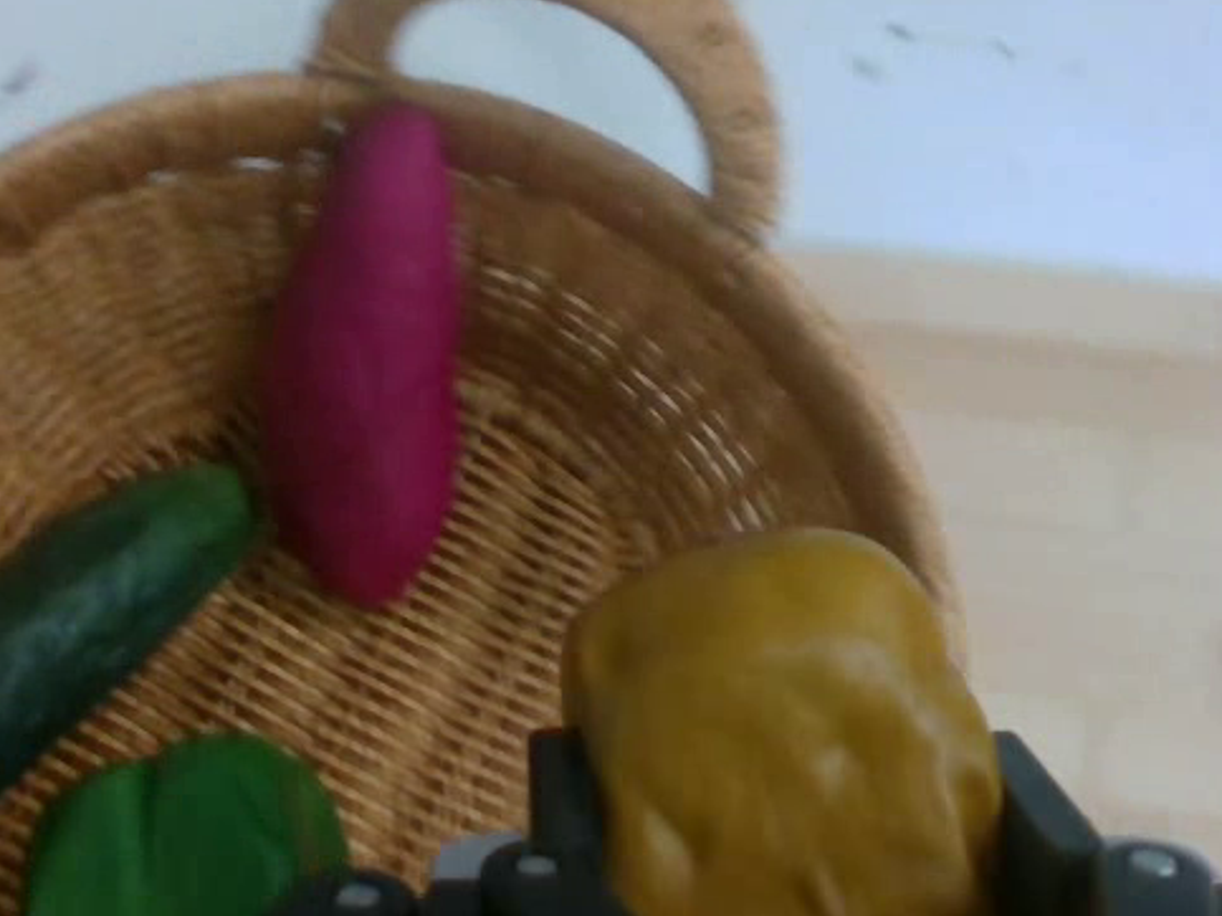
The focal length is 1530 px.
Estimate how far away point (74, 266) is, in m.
0.360
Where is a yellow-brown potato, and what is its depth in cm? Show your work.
Position in the image: (788, 773)
Edge pixels: (606, 805), (998, 777)
Apparent span = sqrt((998 - 606)**2 + (805 - 777)**2) = 393 px
Physical span ~ 4.1 cm
Depth = focal length * physical span / apparent span = 1530 * 4.1 / 393 = 16.0 cm
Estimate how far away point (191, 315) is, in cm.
37.7
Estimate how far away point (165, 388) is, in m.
0.383
